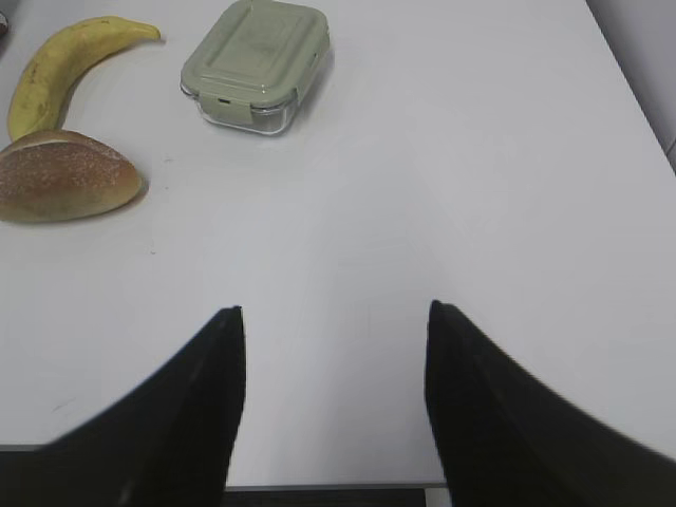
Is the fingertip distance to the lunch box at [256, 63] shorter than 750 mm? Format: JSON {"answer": true}
